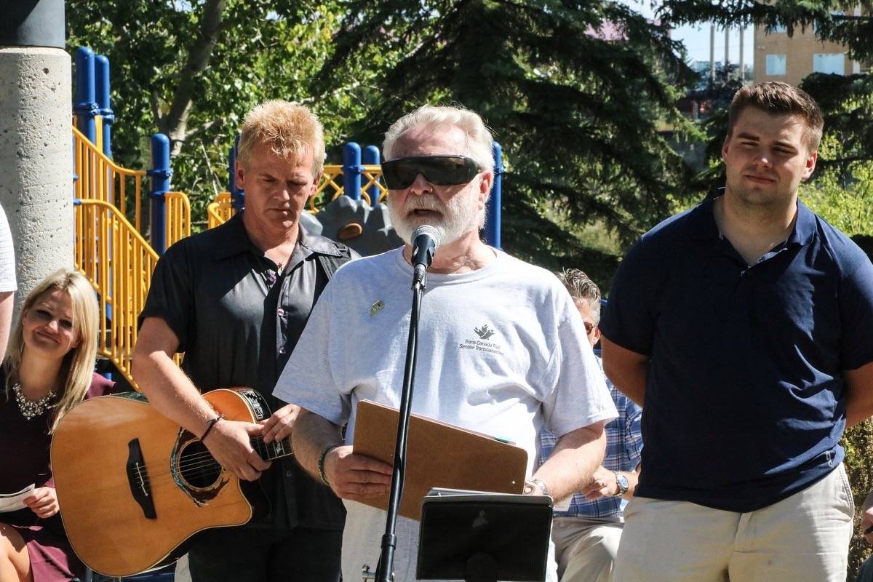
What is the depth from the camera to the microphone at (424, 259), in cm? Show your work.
Edge pixels: (434, 227), (414, 285)
Actual span parallel to the image plane ≈ 13.5 cm
Span in the image = √((434 - 414)² + (285 - 227)²) = 61 px
Focal length ≈ 1990 px
Distance from the camera = focal length · actual span / span in the image = 1990 · 13.5 / 61 = 440.4 cm
